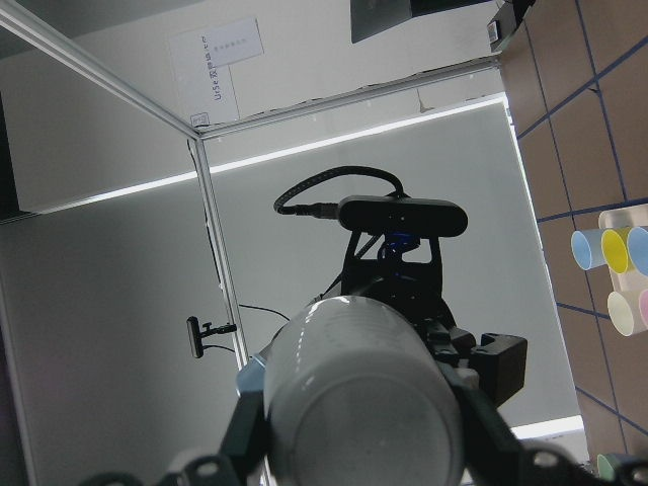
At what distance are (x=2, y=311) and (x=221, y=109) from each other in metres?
1.71

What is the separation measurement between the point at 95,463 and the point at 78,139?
5.977 ft

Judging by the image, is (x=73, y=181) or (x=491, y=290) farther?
(x=73, y=181)

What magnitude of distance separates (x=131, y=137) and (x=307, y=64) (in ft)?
3.46

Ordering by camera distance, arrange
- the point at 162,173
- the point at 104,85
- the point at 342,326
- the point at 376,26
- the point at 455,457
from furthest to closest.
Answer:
the point at 162,173
the point at 376,26
the point at 104,85
the point at 342,326
the point at 455,457

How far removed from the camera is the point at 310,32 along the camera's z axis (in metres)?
2.57

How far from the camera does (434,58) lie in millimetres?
2493

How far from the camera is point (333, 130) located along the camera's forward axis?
2461 millimetres

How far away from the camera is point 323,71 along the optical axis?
256.2cm

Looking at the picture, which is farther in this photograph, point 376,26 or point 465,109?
point 465,109

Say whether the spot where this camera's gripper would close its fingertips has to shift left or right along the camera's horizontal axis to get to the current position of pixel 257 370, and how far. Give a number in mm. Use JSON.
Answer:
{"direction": "left", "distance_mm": 74}

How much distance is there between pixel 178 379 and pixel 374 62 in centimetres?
201.3

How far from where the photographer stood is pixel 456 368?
23.5cm

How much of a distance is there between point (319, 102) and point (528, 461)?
138.2 cm

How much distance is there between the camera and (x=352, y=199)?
320mm

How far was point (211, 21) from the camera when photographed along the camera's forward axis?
2.64m

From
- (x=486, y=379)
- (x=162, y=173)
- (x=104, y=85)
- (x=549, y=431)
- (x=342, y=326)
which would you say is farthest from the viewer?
(x=162, y=173)

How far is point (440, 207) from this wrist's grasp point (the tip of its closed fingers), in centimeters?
18.8

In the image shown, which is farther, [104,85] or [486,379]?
[104,85]

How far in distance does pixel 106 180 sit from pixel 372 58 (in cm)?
161.1

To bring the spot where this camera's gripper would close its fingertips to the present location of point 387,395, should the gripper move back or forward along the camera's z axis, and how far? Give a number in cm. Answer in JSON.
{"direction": "back", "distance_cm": 2.5}

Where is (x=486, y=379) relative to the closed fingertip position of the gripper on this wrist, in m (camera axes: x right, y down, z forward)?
(0.068, 0.010, 0.074)

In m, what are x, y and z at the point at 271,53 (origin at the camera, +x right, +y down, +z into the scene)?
(-0.299, -1.048, 2.597)

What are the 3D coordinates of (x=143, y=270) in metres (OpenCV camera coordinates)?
(-1.008, 0.153, 2.597)

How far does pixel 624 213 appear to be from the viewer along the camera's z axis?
34.38 inches

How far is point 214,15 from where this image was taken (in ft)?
8.65

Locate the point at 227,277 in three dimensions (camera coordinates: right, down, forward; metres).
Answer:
(-0.295, 0.104, 1.405)
